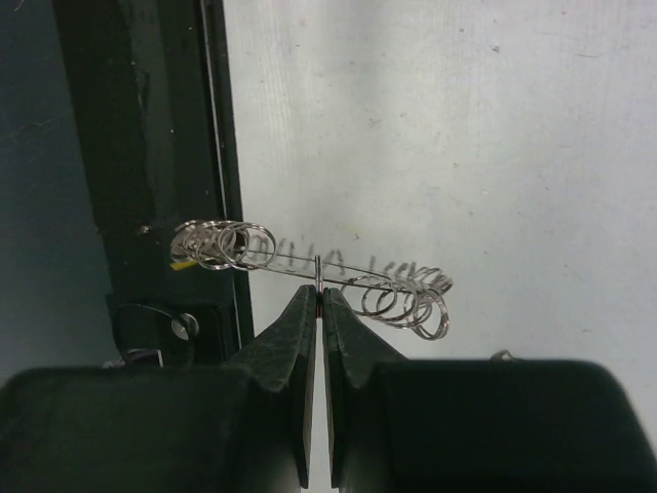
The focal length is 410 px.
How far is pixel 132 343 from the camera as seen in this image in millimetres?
435

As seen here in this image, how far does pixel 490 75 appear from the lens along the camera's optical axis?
0.321 metres

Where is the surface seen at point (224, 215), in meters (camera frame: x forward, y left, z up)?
(0.386, 0.097, 0.029)

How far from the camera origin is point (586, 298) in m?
0.353

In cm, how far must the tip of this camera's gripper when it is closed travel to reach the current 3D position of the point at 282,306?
25.8

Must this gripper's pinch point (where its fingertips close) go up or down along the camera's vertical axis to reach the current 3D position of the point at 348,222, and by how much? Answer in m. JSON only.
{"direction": "up", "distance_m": 0.039}

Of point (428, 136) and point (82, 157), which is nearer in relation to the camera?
point (428, 136)

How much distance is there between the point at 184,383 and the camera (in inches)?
1.28

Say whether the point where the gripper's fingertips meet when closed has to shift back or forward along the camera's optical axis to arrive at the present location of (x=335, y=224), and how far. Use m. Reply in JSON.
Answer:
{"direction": "forward", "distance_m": 0.221}

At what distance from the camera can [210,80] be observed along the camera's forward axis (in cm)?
35.6

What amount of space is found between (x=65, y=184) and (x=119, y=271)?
0.102m

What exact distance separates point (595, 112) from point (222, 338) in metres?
0.389

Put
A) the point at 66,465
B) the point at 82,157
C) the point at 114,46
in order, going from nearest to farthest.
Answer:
the point at 66,465 → the point at 114,46 → the point at 82,157

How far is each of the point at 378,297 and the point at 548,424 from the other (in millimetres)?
355

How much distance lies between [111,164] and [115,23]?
126mm

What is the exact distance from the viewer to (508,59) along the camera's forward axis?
316 mm

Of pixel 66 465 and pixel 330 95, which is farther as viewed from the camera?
pixel 330 95

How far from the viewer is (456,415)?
3.1 cm

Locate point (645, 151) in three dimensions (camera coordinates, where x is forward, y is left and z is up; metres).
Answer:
(0.318, -0.254, 0.074)

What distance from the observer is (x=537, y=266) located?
13.88 inches

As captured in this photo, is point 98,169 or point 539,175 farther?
point 98,169

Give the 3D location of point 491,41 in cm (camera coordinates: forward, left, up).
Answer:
(31.5, -13.0, 16.0)

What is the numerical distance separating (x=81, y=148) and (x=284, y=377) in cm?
41.1

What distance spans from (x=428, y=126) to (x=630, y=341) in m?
0.263

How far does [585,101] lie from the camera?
31.5 cm

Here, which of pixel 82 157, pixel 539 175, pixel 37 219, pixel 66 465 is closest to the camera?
pixel 66 465

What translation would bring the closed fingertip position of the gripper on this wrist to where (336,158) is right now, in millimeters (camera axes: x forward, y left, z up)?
(207, -12, 95)
